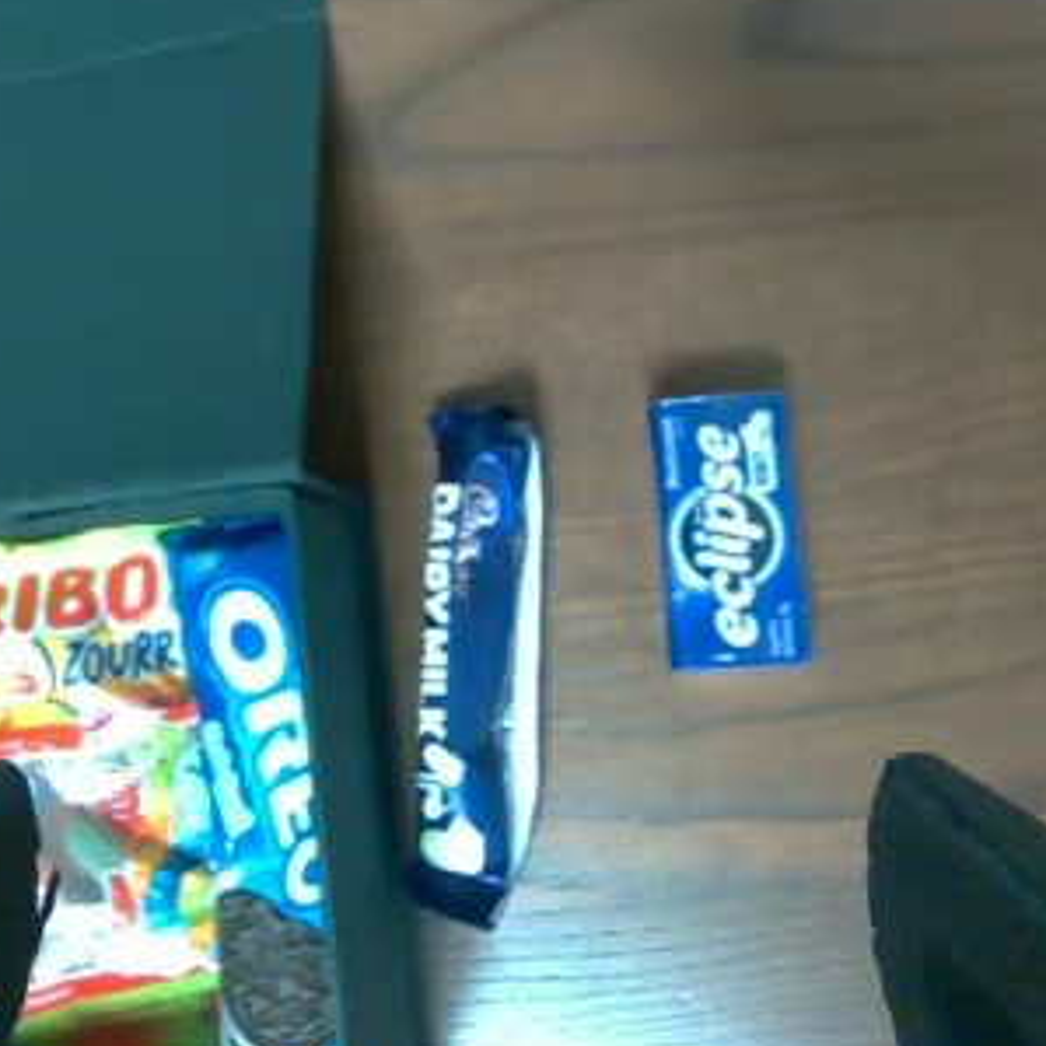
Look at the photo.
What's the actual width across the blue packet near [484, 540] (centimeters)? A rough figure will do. 4cm
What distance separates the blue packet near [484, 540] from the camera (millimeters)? 331mm
